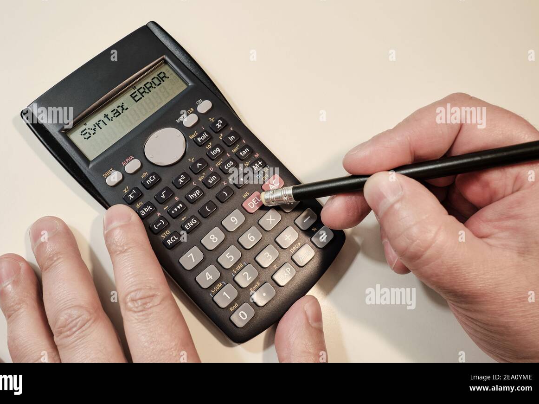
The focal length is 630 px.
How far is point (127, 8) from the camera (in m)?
0.353
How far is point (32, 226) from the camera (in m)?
0.308
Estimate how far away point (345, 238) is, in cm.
31.4
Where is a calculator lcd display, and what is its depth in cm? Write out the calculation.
Pixel: (126, 111)
Opposite edges: (77, 146), (176, 73)
Span in pixels = sqrt((176 - 77)^2 + (146 - 73)^2) = 123 px
Actual span: about 6.1 cm
Distance = focal length * actual span / span in pixels = 630 * 6.1 / 123 = 31.2 cm
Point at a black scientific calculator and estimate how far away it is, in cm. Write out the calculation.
Pixel: (185, 178)
Opposite edges: (84, 65), (296, 299)
Span in pixels = sqrt((296 - 84)^2 + (299 - 65)^2) = 316 px
Actual span: about 15.4 cm
Distance = focal length * actual span / span in pixels = 630 * 15.4 / 316 = 30.7 cm
